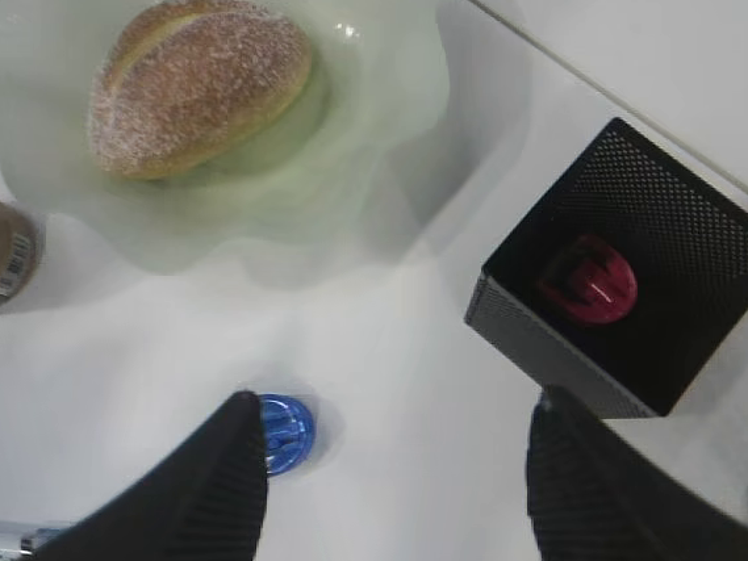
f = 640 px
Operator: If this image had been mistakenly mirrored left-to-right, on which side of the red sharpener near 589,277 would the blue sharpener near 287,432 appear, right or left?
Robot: right
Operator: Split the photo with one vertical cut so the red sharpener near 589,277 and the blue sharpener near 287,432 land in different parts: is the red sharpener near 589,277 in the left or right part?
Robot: right
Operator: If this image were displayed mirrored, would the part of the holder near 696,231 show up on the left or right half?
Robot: left
